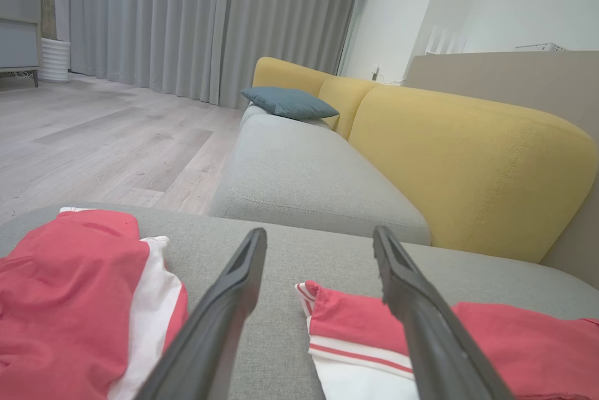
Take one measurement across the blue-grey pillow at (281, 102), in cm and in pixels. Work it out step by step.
True size ≈ 55.9 cm
Edges: (247, 98), (334, 108)
Size in the image = sqrt((334 - 247)^2 + (108 - 98)^2) = 88 px
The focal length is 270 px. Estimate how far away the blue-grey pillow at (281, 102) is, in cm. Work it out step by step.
Depth = focal length * true size / size in the image = 270 * 55.9 / 88 = 171.5 cm
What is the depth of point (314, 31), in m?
3.26
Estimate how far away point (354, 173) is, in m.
0.84
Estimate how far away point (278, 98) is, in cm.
162.4
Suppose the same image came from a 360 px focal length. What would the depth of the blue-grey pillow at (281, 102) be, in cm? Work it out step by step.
Depth = focal length * true size / size in the image = 360 * 55.9 / 88 = 228.7 cm
